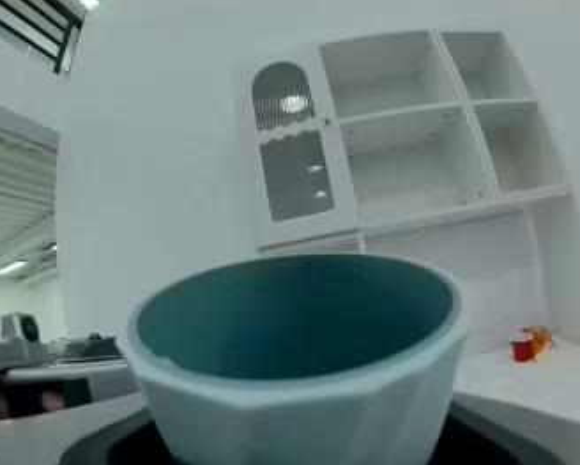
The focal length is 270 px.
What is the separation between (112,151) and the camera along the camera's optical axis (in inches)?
50.09

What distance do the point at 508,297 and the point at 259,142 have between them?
1019 millimetres

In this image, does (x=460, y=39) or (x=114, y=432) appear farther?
(x=460, y=39)

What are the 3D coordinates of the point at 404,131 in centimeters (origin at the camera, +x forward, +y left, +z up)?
(84.5, -37.9, 34.7)

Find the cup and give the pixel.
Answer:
(299, 381)

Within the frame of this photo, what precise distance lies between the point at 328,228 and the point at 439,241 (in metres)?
0.462

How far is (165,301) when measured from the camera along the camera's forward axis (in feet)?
0.281

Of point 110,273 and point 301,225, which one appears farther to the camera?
point 110,273

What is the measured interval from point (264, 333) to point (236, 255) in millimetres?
943

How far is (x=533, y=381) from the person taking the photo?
0.494 metres

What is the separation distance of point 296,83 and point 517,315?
1118mm

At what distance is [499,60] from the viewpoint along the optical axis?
75.1cm

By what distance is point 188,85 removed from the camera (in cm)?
120.5

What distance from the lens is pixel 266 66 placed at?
2.716 ft

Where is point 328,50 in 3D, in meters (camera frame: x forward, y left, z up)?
(0.832, -0.123, 0.625)

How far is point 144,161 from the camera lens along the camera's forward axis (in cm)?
120.1

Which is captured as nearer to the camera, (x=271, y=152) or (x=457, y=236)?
(x=271, y=152)

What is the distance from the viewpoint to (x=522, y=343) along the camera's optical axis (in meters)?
0.605
